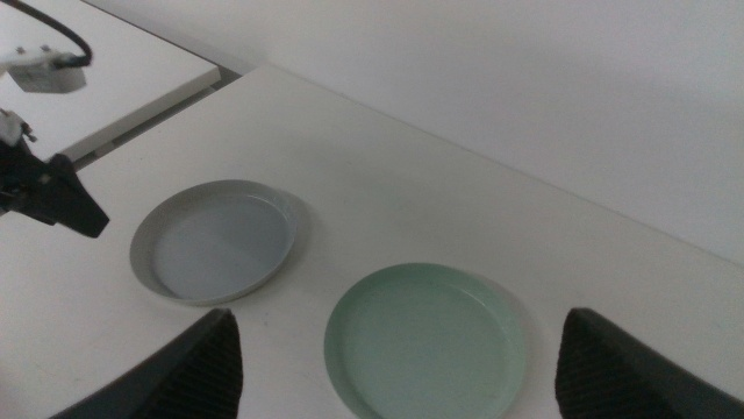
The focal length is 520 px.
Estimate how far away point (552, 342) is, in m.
0.52
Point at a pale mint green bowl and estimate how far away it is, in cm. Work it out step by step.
Pixel: (424, 342)
Endpoints: (324, 341), (528, 341)
Apparent size = 528 - 324 = 204 px
True size: about 19.5 cm
Distance from the camera = focal length * true size / apparent size = 520 * 19.5 / 204 = 49.7 cm
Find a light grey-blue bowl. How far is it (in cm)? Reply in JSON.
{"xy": [217, 242], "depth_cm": 61.3}
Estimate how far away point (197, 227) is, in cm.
63.0
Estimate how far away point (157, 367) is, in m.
0.09
